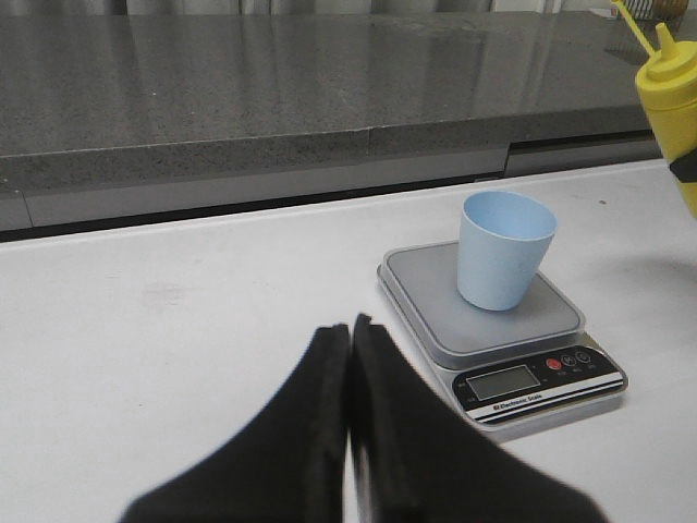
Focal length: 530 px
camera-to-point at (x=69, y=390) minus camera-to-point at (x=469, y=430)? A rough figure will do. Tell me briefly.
336 mm more distance.
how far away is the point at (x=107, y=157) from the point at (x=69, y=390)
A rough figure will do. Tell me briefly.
Estimated: 241 mm.
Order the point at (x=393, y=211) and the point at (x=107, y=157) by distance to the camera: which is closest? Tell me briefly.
Looks like the point at (x=107, y=157).
